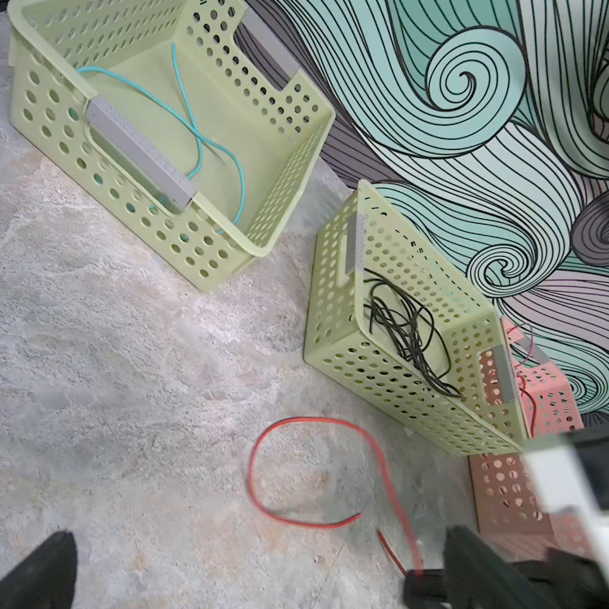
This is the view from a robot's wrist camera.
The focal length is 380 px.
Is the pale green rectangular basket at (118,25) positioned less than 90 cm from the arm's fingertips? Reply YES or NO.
YES
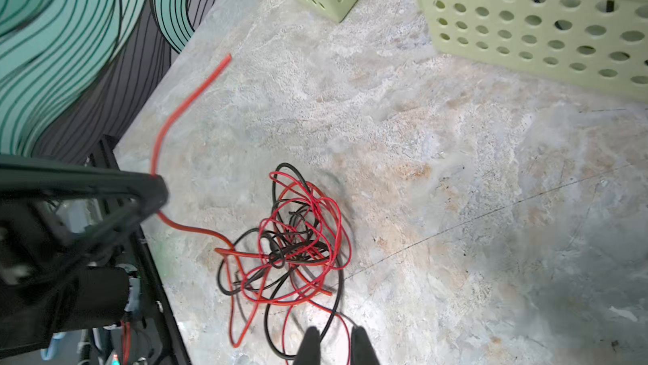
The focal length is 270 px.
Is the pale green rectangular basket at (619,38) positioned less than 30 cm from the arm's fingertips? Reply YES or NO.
YES
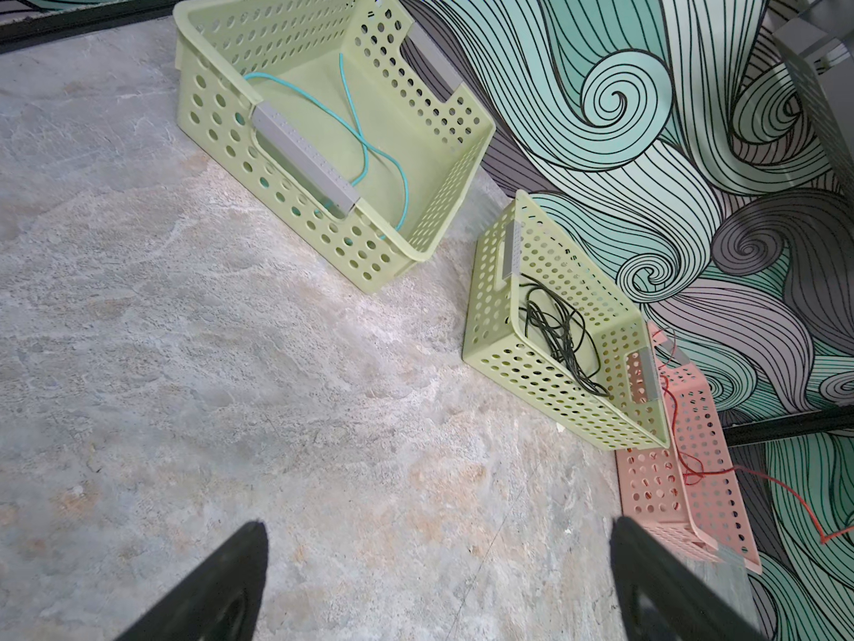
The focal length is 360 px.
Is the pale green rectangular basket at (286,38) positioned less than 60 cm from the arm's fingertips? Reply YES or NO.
YES
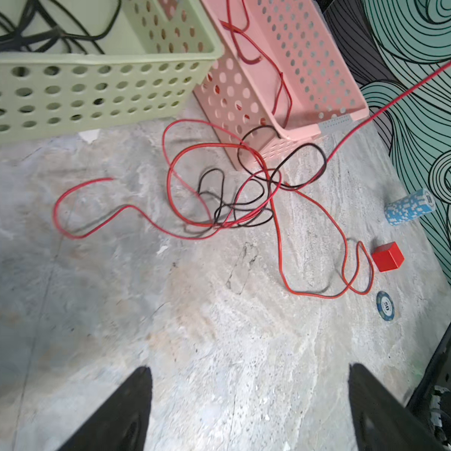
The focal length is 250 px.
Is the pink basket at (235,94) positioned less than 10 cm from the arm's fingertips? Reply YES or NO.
NO
